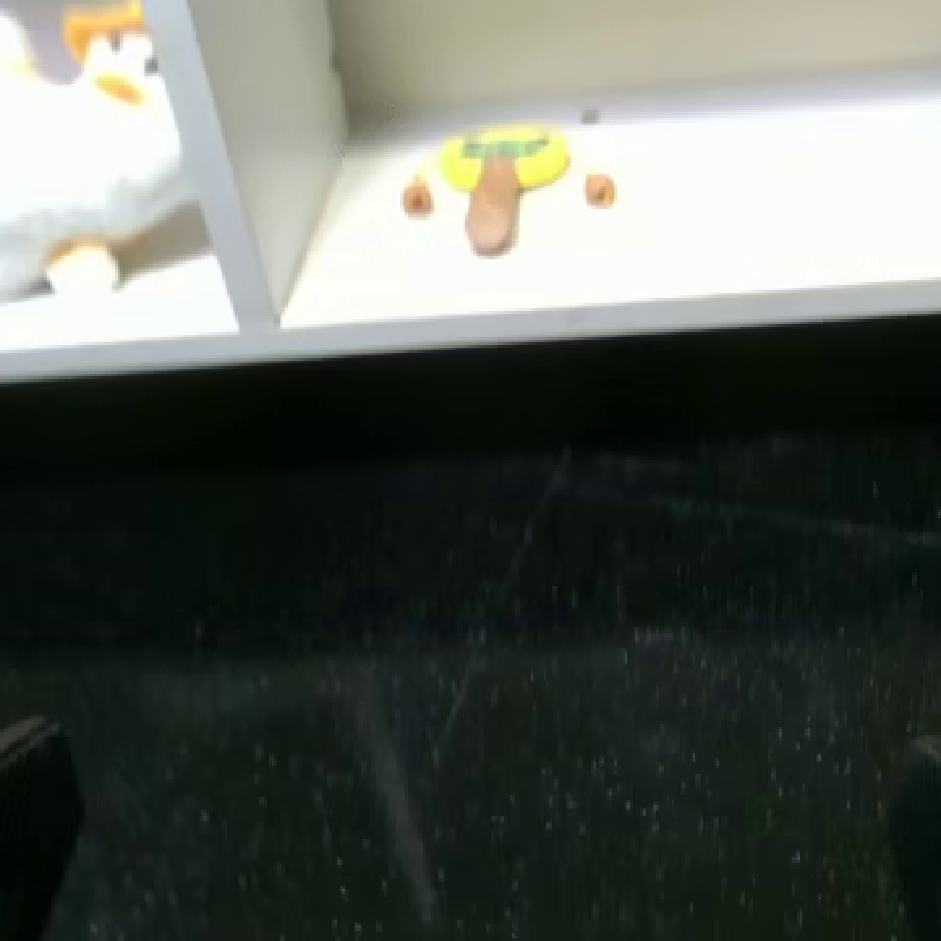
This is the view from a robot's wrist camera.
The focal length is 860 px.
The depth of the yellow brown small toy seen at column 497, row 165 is 0.310 metres.
